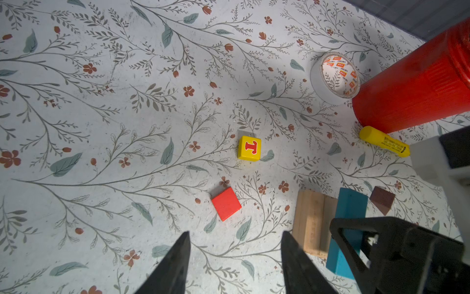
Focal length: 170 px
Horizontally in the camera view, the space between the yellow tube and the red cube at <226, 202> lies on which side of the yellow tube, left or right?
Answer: Left
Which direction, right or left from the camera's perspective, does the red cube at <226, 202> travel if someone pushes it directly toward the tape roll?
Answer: Right
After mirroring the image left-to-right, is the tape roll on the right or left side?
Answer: Left
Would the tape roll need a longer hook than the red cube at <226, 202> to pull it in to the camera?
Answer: Yes
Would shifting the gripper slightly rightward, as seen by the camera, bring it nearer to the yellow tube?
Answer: Yes
